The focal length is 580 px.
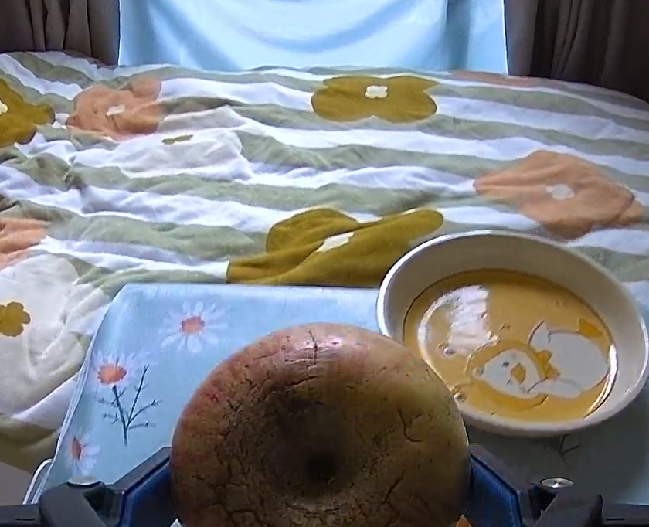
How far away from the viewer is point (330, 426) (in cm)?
11.2

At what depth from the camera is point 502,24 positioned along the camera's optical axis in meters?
1.504

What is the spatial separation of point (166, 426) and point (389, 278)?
18.8 cm

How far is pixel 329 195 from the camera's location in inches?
36.47

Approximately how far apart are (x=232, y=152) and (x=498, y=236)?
0.686 meters

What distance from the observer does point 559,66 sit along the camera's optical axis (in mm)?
1456

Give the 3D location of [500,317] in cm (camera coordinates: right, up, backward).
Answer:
(13.3, -3.9, -42.0)

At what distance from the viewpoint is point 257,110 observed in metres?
1.149

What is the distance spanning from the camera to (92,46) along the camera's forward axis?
60.69 inches

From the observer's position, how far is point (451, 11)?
1.531 metres

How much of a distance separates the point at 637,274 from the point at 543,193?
0.225 meters

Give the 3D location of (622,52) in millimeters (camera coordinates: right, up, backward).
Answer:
(815, 604, -1367)

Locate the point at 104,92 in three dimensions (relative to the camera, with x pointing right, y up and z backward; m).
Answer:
(-0.528, 0.426, -1.289)

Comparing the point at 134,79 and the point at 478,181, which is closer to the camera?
the point at 478,181

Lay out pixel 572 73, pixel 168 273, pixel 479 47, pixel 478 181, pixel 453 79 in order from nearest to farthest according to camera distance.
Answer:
pixel 168 273, pixel 478 181, pixel 453 79, pixel 572 73, pixel 479 47

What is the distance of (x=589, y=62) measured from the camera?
1420 millimetres

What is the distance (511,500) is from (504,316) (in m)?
0.337

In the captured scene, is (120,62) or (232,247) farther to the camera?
(120,62)

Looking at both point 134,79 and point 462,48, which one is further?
point 462,48

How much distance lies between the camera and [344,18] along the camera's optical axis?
154.7 centimetres

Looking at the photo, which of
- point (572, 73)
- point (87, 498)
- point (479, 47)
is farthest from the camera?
point (479, 47)

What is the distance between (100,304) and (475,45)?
1.334 meters

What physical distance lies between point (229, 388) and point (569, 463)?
0.286 meters
